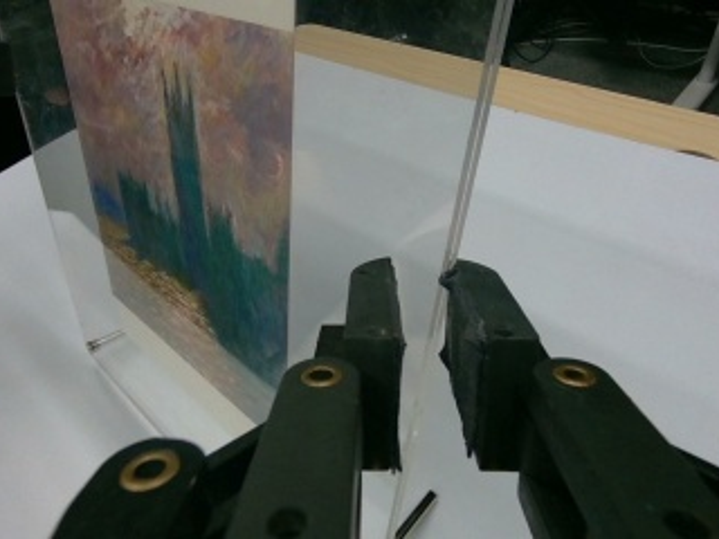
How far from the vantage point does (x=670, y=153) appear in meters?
0.377

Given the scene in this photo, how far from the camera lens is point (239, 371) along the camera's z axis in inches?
8.00

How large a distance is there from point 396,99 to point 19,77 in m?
0.220

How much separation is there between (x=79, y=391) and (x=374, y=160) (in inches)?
12.18

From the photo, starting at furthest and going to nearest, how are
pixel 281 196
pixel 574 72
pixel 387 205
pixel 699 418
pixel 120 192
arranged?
1. pixel 574 72
2. pixel 699 418
3. pixel 120 192
4. pixel 281 196
5. pixel 387 205

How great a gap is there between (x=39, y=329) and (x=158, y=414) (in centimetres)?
15.3

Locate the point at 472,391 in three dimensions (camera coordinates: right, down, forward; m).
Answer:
(0.018, 0.019, 0.076)

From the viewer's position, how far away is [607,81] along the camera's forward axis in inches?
61.47

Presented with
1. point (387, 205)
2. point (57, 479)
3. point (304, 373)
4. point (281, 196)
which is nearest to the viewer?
point (304, 373)

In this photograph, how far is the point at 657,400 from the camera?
9.90 inches

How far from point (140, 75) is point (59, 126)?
0.075 meters

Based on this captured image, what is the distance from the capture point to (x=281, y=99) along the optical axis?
0.378ft

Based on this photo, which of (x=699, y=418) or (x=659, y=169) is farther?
(x=659, y=169)

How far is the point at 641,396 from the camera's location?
0.834 ft

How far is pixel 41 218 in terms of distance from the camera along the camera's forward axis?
0.467 metres

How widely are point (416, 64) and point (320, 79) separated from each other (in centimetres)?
2.5

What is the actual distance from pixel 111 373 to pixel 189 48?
24.0cm

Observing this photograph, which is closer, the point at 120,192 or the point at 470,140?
the point at 470,140

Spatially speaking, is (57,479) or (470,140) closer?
(470,140)

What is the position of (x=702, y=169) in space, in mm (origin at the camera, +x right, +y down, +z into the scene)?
(261, -76, 359)

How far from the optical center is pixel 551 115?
470mm

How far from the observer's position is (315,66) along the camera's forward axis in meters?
0.102

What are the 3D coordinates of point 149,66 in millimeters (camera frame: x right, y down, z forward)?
(-66, -64, 155)
